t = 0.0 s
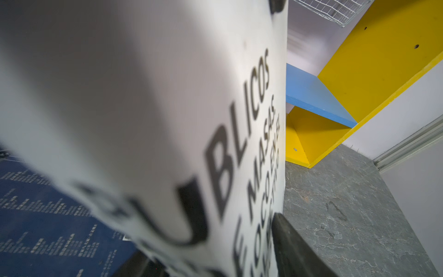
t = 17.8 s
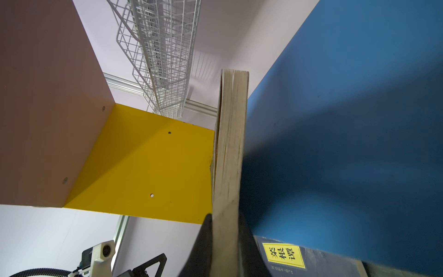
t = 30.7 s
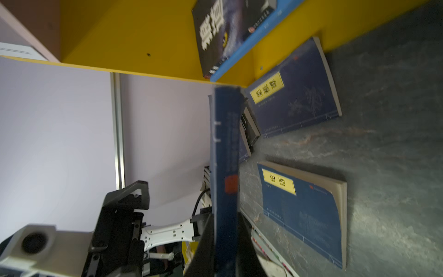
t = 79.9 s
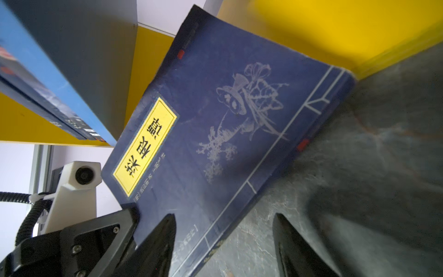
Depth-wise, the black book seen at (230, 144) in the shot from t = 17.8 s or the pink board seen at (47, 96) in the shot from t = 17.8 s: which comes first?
The black book
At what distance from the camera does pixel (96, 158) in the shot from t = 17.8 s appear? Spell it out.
Twenty-nine centimetres
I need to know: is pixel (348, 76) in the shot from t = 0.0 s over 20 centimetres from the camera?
Yes
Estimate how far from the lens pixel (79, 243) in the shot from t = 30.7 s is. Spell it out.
Twenty-one centimetres
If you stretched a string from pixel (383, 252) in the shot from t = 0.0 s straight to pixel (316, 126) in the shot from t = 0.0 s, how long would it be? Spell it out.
Twenty-six centimetres
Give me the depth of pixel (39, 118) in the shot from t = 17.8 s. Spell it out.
Seventeen centimetres
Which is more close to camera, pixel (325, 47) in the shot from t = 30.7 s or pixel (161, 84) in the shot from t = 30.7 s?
Pixel (325, 47) in the shot from t = 30.7 s
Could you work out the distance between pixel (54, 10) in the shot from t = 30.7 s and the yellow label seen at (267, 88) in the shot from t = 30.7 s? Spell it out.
Thirty-eight centimetres
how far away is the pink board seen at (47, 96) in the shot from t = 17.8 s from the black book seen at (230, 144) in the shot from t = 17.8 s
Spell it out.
Twenty-three centimetres
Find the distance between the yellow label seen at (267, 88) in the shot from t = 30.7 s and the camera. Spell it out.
Thirty-six centimetres
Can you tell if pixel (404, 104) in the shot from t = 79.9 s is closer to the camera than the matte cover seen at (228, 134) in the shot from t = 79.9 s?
Yes
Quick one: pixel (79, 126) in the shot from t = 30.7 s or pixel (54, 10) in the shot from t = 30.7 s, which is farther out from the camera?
Pixel (79, 126) in the shot from t = 30.7 s
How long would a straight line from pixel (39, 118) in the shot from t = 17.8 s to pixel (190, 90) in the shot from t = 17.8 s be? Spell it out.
Forty-eight centimetres
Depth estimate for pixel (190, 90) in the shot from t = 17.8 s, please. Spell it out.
Sixty-two centimetres
